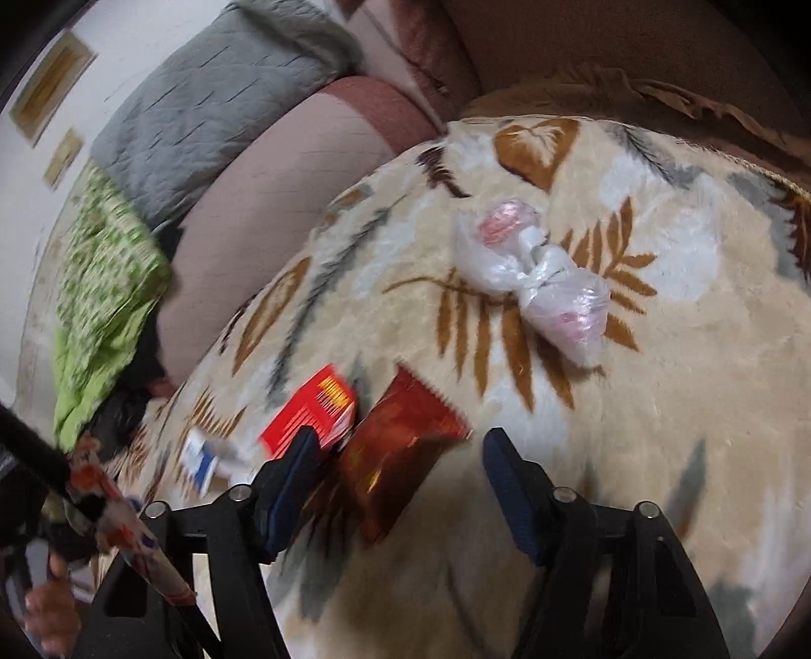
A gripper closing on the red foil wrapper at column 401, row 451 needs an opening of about 4 cm.
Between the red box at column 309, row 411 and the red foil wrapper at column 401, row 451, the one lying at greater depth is the red box.
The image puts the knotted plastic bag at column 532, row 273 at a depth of 12 cm.
